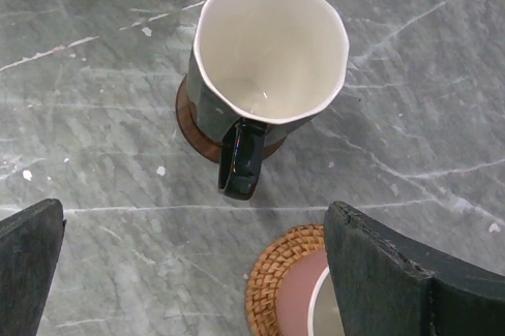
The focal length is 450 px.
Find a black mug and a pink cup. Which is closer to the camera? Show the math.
Black mug: pixel (270, 43), depth ≈ 29.0 cm
Pink cup: pixel (309, 321), depth ≈ 21.4 cm
Compare the depths: 21.4 < 29.0
Answer: pink cup
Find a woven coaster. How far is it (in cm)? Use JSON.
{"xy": [300, 241], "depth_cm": 32.8}
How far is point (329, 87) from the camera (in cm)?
23.9
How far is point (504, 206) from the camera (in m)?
0.359
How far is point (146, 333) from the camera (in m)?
0.306
